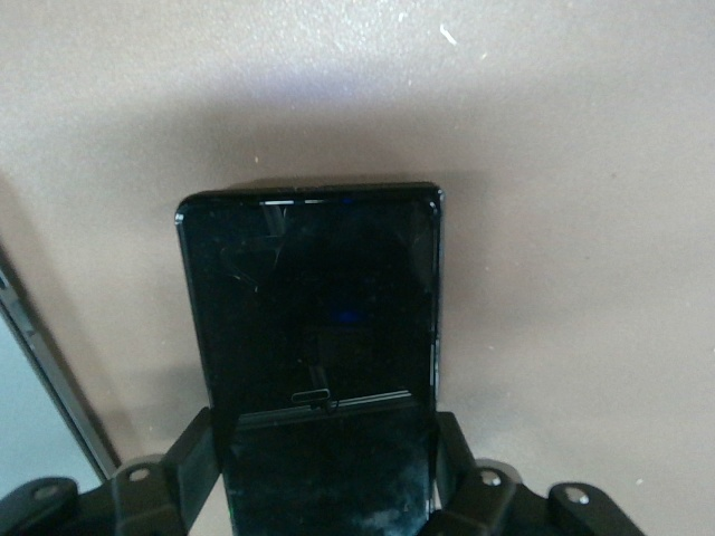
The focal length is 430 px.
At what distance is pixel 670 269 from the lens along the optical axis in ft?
0.439

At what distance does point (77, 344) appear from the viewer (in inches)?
5.76

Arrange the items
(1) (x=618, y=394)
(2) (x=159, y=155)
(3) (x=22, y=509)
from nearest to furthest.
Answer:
(3) (x=22, y=509) → (2) (x=159, y=155) → (1) (x=618, y=394)

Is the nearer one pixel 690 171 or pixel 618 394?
pixel 690 171

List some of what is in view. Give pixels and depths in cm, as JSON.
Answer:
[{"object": "phone", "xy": [313, 303], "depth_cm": 11.9}]

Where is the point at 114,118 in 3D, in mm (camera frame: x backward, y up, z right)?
(-118, 42, -68)

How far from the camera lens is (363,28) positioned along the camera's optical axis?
110 millimetres

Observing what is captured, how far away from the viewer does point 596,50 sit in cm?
11.1

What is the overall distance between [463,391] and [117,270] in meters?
0.122

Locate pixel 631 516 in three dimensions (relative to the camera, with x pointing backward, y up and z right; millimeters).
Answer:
(-176, -101, 111)

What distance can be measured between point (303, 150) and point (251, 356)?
0.198 ft

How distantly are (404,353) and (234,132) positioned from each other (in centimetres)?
7.9

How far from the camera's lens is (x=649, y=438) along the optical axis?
16.0 cm

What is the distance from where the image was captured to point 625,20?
0.108 metres

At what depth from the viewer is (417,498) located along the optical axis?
0.143 m

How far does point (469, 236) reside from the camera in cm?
13.1

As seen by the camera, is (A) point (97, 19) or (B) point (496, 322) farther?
(B) point (496, 322)

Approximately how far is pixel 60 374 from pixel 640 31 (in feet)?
0.676
